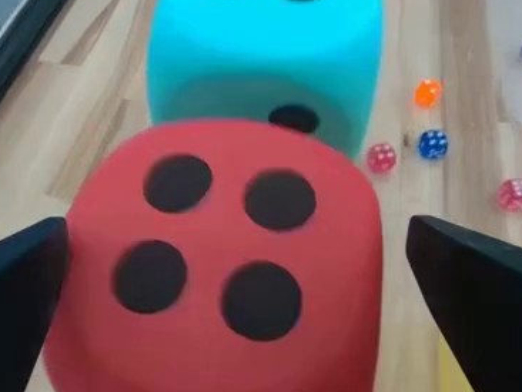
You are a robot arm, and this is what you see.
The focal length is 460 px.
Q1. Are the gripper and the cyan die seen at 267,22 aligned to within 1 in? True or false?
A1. False.

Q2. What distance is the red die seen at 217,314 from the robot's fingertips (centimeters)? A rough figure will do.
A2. 2 cm.

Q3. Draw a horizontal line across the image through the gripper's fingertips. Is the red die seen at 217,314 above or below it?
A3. Below.

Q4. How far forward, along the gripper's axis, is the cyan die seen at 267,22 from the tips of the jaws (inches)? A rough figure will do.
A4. 2 in.

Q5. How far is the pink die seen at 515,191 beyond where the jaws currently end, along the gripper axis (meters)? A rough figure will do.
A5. 0.15 m.

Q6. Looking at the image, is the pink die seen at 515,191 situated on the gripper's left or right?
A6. Right.

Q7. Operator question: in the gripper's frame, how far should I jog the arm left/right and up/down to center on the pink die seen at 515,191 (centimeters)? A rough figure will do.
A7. Right by 17 cm, down by 6 cm.

